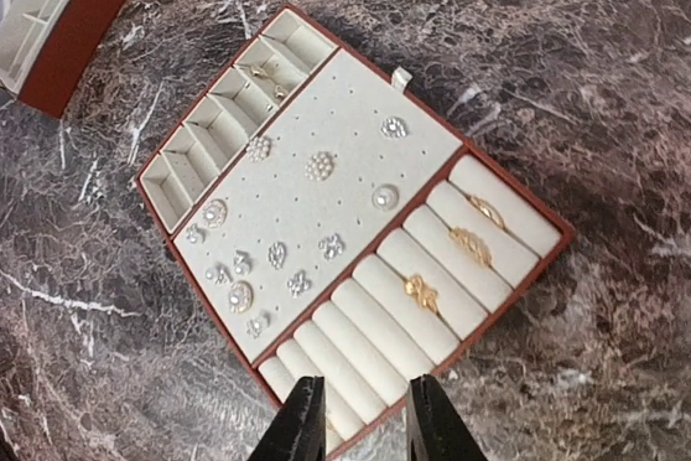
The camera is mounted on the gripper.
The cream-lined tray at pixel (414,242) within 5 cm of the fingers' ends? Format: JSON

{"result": false}

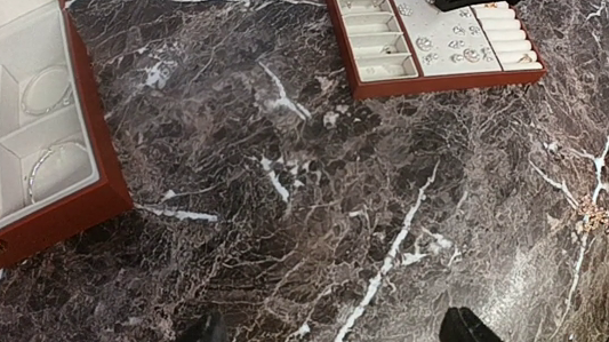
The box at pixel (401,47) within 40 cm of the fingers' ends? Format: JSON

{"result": true}

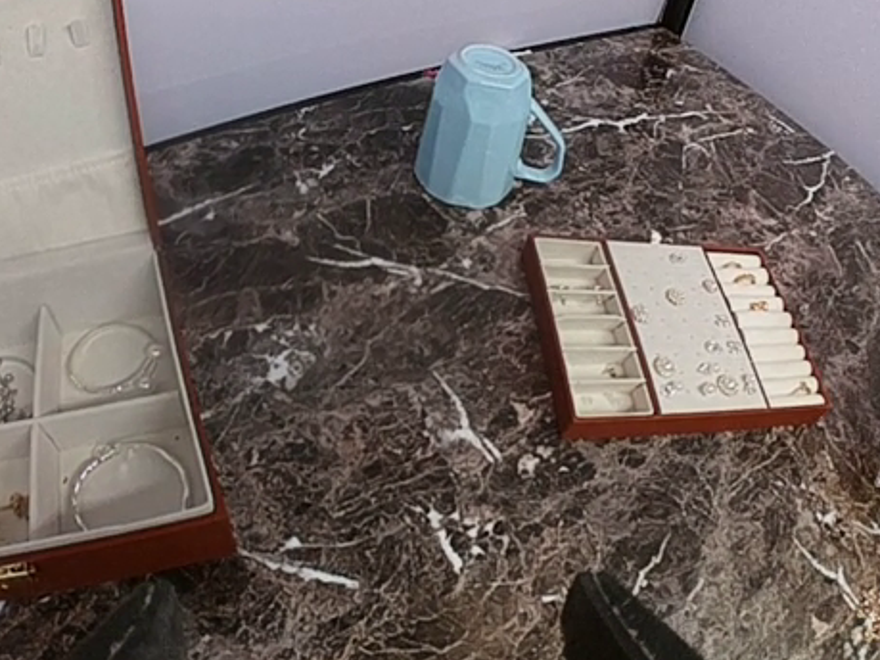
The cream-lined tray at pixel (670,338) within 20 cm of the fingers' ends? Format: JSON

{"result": false}

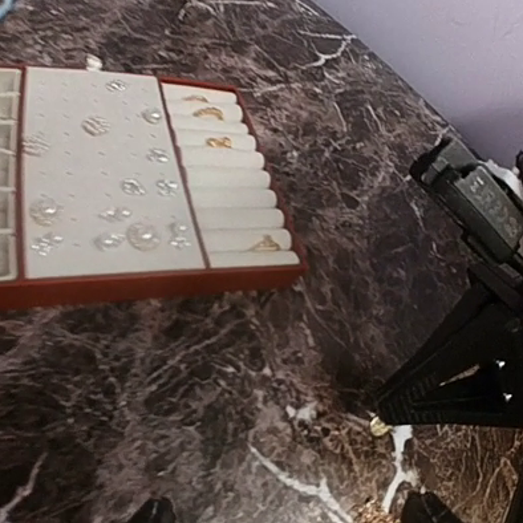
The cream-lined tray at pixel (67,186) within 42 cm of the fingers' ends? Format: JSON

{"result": true}

